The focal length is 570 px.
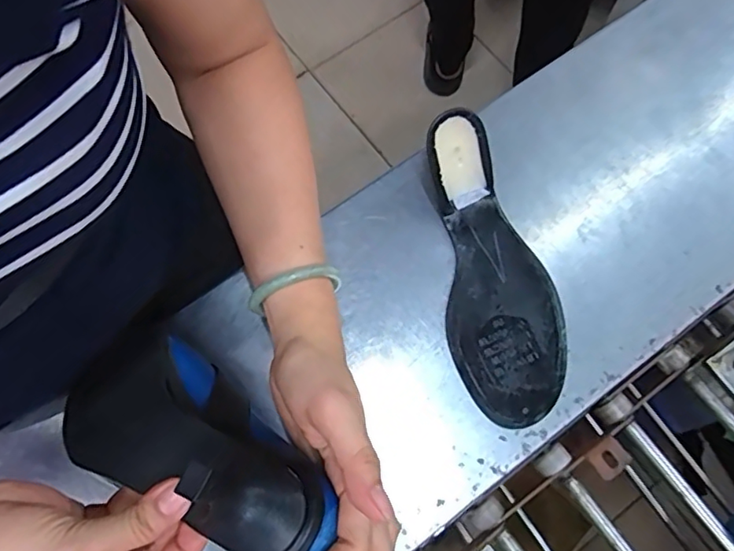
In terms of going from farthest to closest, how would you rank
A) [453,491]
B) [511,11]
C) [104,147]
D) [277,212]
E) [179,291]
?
[511,11] > [179,291] > [453,491] > [277,212] > [104,147]

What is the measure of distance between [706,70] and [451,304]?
0.314 metres

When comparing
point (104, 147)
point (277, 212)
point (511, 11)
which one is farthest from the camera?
point (511, 11)

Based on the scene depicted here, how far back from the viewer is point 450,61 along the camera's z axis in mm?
1308

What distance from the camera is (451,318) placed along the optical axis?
43.5cm

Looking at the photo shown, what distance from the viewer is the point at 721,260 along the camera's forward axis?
44.7cm

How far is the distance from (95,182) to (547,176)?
13.66 inches

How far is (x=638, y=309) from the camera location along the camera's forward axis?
43.3cm

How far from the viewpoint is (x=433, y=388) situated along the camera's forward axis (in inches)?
16.59

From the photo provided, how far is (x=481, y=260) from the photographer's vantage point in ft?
1.453

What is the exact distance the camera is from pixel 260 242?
346 mm

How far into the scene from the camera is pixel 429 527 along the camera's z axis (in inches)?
15.52

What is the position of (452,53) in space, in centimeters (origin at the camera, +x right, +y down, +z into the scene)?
(19.4, -50.2, 128.3)

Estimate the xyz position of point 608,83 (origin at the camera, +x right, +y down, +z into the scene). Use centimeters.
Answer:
(21.4, -17.0, 50.4)

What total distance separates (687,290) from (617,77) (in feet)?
0.660

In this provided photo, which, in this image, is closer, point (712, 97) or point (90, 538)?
point (90, 538)

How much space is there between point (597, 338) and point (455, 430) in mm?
129

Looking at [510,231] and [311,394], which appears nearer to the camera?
[311,394]

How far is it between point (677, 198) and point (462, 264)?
18.7 cm

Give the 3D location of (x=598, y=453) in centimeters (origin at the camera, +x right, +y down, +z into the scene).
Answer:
(17.8, 13.7, 43.6)

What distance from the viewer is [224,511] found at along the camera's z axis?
0.268 metres

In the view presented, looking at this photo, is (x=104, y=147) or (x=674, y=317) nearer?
(x=104, y=147)

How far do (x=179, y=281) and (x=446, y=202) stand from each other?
8.46 inches
